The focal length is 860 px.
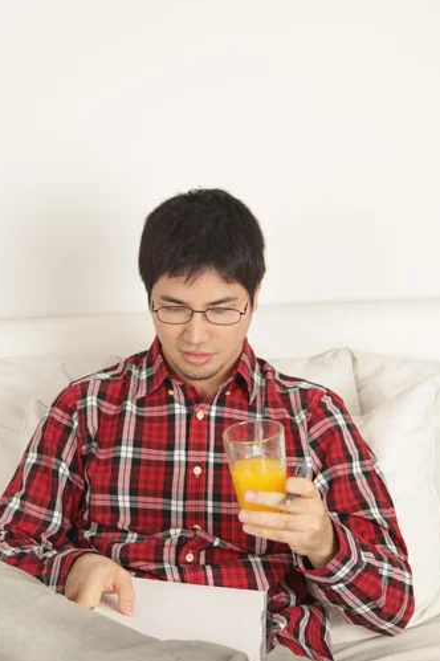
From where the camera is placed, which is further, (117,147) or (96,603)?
(117,147)

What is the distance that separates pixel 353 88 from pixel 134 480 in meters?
1.27

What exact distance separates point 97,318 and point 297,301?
0.57 m

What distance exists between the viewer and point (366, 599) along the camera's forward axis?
1578 millimetres

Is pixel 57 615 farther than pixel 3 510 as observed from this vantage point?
No

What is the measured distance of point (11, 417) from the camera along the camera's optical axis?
208cm

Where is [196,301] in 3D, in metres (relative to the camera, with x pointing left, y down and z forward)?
(0.05, -0.06, 1.71)

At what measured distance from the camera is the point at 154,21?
2307 millimetres

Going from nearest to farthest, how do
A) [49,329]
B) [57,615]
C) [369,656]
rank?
[57,615] → [369,656] → [49,329]

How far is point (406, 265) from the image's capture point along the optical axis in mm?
2436

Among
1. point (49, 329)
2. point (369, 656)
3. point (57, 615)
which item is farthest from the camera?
point (49, 329)

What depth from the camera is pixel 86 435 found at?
71.5 inches

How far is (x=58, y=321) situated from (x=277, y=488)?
106cm

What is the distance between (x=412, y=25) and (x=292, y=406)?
1.20 m

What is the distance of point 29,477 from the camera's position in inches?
68.5

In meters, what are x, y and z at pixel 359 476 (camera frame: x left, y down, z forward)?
(-0.27, 0.28, 1.70)

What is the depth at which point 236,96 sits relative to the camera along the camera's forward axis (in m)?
2.35

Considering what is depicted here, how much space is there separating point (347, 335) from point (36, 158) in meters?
0.97

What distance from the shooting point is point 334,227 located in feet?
7.91

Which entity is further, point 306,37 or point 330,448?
point 306,37

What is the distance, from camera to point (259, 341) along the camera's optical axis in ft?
7.40

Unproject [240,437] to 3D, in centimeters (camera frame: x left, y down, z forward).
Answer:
(-3, 17, 140)

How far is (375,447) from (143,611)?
0.63 meters
